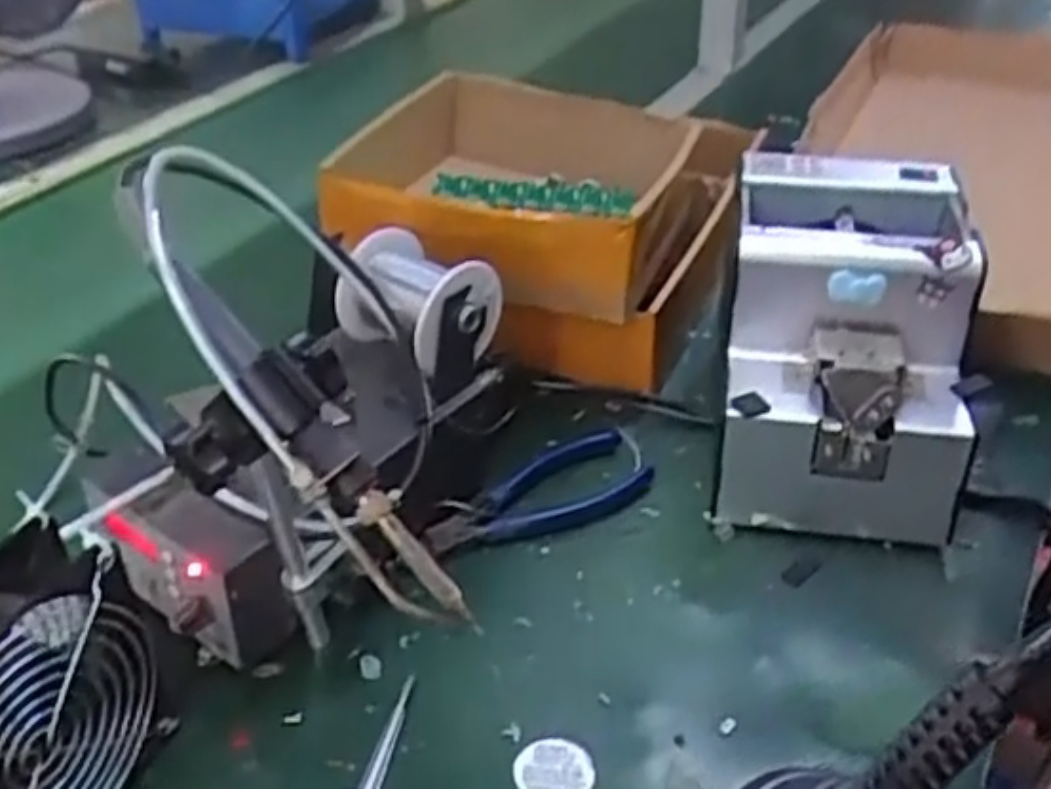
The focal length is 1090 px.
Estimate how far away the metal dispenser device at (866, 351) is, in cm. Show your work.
Edges: (849, 157), (849, 537)
Actual size ≈ 21.3 cm
Size in the image = 537 - 157 = 380 px
Depth = focal length · actual size / size in the image = 1090 · 21.3 / 380 = 61.1 cm
